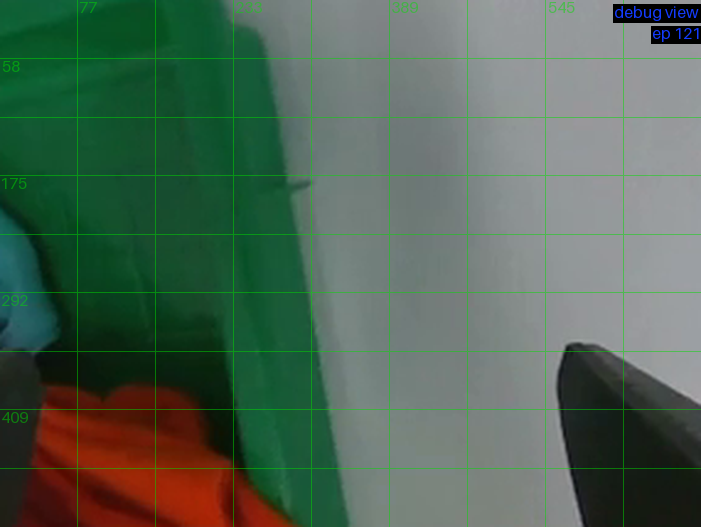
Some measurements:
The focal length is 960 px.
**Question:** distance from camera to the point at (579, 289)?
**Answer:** About 25.9 cm

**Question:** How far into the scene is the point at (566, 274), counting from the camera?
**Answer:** About 25.9 cm

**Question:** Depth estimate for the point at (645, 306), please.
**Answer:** About 25.3 cm

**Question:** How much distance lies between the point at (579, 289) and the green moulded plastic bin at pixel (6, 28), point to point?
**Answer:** About 17.6 cm

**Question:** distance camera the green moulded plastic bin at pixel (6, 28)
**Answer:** About 26.0 cm

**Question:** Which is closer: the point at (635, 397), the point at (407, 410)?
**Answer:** The point at (635, 397)

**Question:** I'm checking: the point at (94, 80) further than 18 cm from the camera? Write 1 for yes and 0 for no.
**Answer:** 1

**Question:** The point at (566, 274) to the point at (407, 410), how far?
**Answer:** About 6.4 cm

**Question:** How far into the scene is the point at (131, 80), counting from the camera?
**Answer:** About 28.5 cm

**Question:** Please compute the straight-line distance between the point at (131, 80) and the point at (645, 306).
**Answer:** About 16.4 cm

